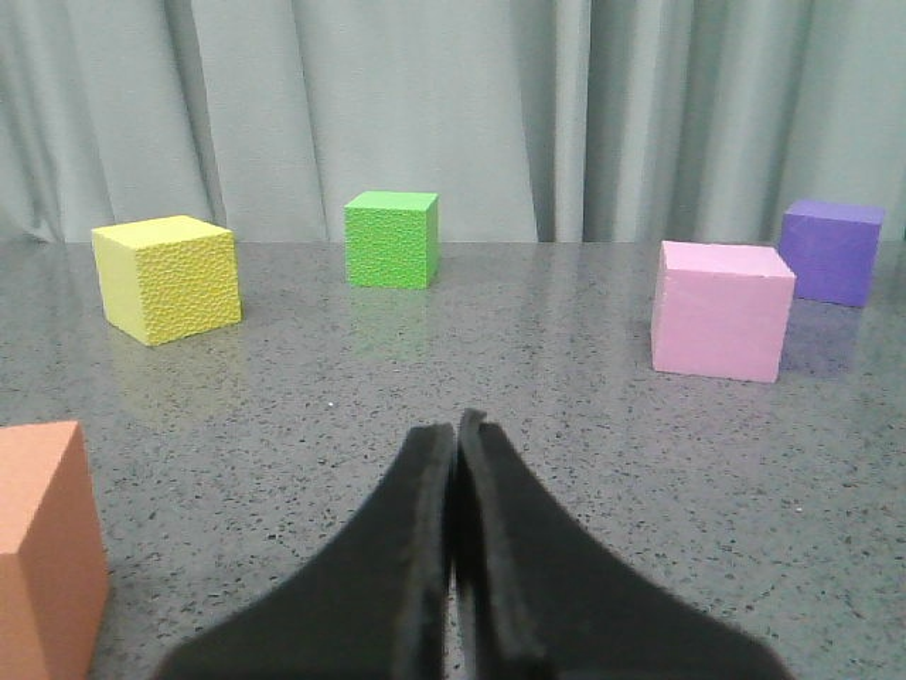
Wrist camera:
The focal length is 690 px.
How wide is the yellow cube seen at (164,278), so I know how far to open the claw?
8.3 centimetres
